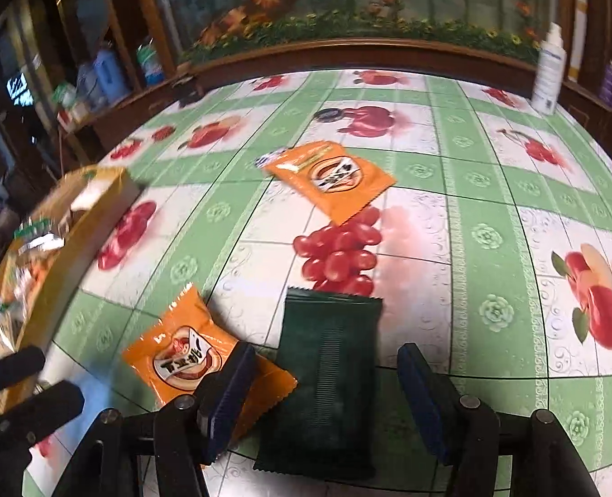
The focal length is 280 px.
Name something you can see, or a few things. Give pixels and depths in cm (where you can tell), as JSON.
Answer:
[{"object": "white spray bottle", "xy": [548, 71]}, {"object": "dark green packet", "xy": [327, 370], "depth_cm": 11.8}]

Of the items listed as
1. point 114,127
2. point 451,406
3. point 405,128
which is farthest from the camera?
point 114,127

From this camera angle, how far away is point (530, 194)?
17.9cm

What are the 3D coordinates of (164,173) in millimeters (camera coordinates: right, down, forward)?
(-166, -91, 292)

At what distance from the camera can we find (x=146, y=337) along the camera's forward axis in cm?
13.9

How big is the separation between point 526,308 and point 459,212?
0.08 meters

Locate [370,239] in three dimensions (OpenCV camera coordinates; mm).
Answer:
(40, -6, 173)

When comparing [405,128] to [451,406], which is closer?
[451,406]

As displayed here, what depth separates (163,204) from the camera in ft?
0.81

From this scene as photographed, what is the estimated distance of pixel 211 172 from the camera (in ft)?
0.87

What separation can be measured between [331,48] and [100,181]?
39.89 inches

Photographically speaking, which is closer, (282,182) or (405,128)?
(282,182)

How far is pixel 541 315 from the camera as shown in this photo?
11.6cm

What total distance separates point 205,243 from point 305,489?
0.17 m

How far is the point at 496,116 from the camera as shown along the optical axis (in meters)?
0.28

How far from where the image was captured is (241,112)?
373 millimetres

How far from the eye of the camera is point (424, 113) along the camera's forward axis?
290 mm

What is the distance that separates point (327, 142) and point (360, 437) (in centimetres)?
21.6
